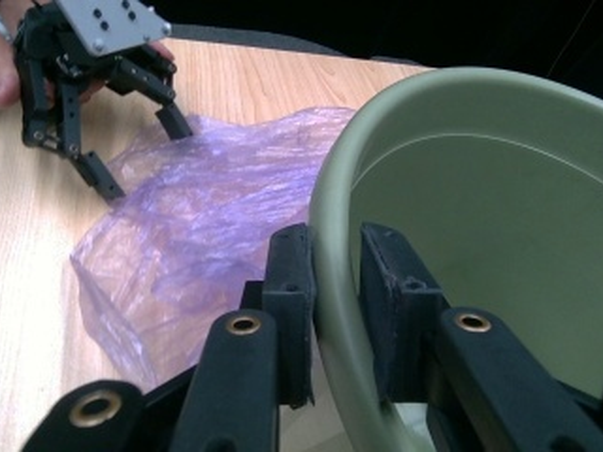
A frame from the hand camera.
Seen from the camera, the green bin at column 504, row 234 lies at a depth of 0.24 m.
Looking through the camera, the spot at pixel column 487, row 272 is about 0.25 m away.
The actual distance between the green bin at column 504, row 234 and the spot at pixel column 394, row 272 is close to 0.19 m.
